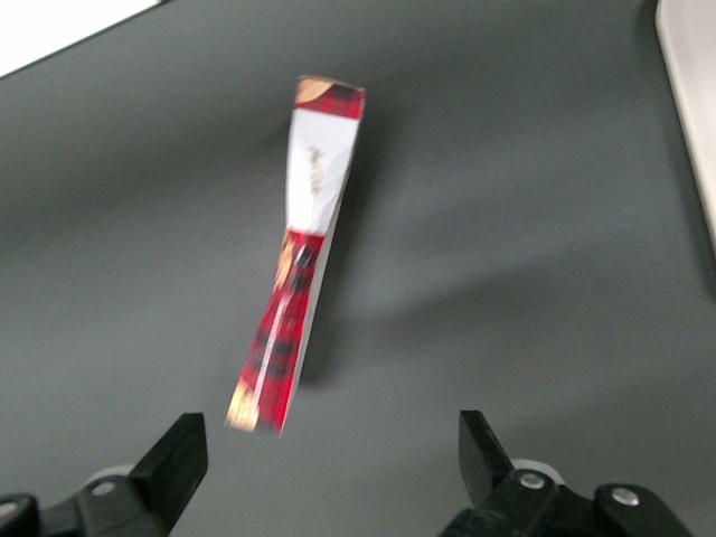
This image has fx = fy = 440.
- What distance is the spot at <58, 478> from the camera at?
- approx. 409 mm
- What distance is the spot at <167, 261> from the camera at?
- approx. 372 mm
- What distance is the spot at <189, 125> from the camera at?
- approx. 354 mm
